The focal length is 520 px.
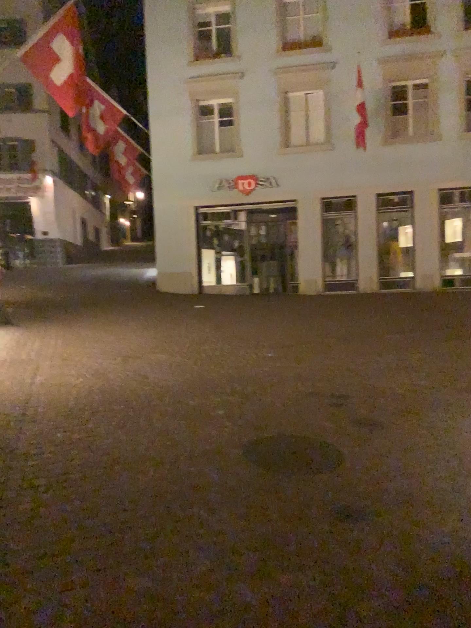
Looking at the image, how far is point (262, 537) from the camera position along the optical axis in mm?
2672

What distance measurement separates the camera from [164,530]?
9.00ft

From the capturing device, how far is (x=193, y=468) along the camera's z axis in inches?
137

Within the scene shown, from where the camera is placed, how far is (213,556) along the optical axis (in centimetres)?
251

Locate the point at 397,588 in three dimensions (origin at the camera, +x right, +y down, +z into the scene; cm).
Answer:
(71, 122, 226)

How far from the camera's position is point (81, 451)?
12.3ft

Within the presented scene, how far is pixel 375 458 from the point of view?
11.9ft

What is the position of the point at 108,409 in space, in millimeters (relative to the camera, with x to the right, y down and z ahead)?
(-1126, 913, 4652)

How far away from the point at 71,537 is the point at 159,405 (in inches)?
84.7

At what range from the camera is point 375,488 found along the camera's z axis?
126 inches

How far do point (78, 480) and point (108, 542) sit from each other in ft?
2.47

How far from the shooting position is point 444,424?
4.22 m

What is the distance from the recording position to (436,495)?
10.2ft

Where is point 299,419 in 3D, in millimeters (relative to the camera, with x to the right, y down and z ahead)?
(545, 945, 4395)

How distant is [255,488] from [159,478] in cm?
62
